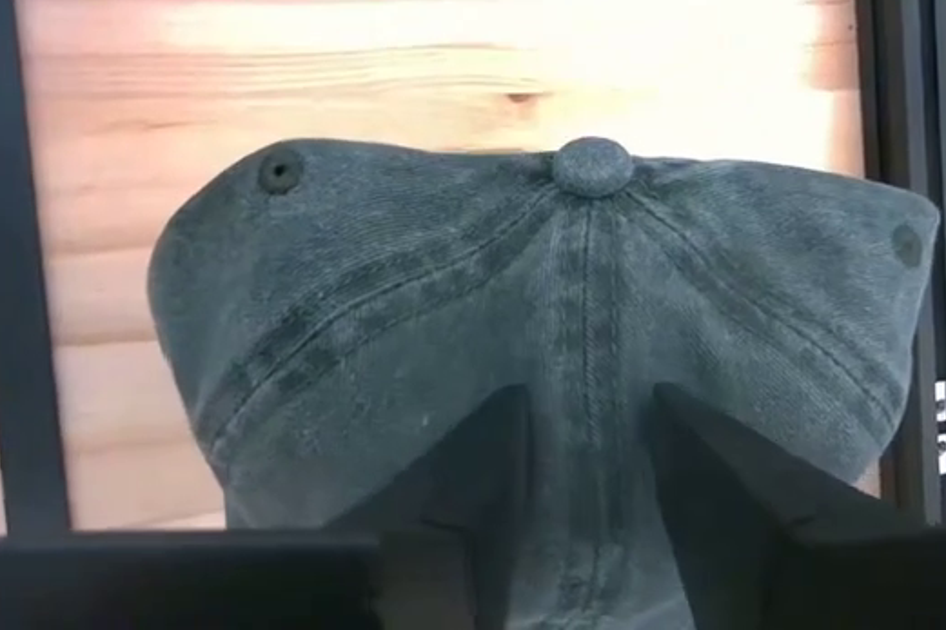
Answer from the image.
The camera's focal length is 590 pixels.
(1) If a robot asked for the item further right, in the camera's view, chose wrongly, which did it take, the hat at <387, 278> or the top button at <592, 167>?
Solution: the hat
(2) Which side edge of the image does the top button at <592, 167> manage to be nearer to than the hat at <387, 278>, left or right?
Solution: right
